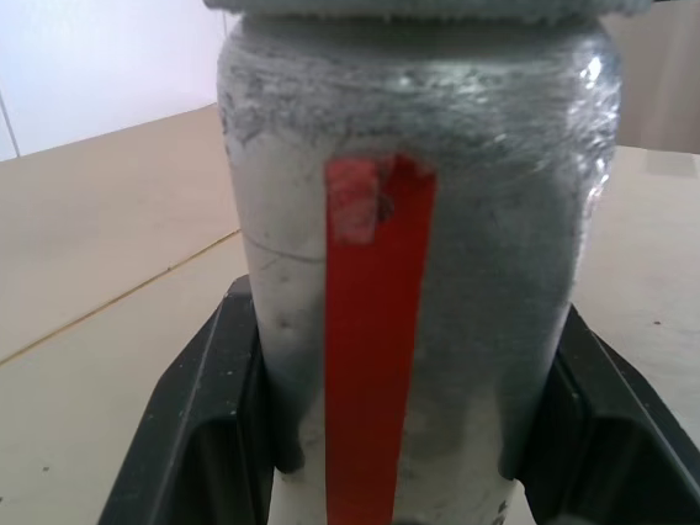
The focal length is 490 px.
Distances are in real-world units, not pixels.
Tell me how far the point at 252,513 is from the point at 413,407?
1.03 inches

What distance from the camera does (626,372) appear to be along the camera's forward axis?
65 mm

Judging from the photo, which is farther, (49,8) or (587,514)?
(49,8)

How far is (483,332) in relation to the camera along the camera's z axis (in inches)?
2.25

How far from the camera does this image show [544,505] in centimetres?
6.8

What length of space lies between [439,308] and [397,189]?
0.015 metres

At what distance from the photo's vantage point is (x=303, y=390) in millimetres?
63

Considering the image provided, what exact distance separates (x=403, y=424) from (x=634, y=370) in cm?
3.2

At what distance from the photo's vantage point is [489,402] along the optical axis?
0.204 ft

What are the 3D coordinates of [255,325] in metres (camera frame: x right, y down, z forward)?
(-0.014, 0.009, 0.070)

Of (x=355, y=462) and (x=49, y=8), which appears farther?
(x=49, y=8)

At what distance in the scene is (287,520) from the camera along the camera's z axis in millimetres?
79

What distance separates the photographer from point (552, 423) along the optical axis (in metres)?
0.065

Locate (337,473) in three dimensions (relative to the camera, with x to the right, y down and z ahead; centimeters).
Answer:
(-0.2, 2.9, 6.8)

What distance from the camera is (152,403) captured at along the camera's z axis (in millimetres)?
60

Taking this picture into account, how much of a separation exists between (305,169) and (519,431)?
0.151 feet

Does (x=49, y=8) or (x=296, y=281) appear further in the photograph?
(x=49, y=8)

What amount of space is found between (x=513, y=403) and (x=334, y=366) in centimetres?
2.4

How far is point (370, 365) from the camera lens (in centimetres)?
5.9

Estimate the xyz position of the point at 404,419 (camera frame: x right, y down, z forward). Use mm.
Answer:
(7, 20, 62)
